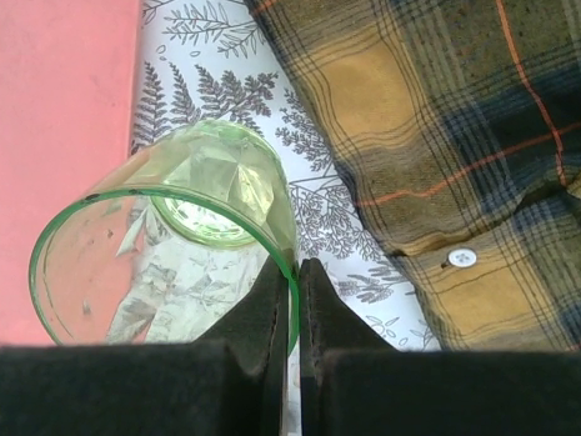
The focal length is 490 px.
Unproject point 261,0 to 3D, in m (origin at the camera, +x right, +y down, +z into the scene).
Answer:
(-0.012, -0.090, 0.201)

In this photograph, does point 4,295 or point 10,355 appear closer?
point 10,355

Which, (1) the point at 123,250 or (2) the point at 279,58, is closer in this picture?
(1) the point at 123,250

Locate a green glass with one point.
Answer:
(170, 235)

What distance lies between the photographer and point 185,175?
0.462 feet

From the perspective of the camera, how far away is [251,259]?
0.651 ft

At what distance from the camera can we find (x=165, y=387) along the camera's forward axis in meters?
0.034

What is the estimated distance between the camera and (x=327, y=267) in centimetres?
27.8

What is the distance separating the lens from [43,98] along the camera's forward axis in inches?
9.91

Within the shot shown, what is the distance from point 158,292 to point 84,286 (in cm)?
2.8

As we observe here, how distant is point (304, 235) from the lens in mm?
272

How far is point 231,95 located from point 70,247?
0.393 ft

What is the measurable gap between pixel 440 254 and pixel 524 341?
0.223ft

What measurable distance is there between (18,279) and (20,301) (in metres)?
0.016

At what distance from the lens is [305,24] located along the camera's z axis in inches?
7.74

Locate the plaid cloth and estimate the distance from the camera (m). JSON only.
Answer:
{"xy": [501, 93], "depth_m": 0.198}

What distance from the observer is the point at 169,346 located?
3.6 centimetres

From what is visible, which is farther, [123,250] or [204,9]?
[204,9]

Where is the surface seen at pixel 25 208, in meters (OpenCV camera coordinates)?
(-0.149, -0.006, 0.280)
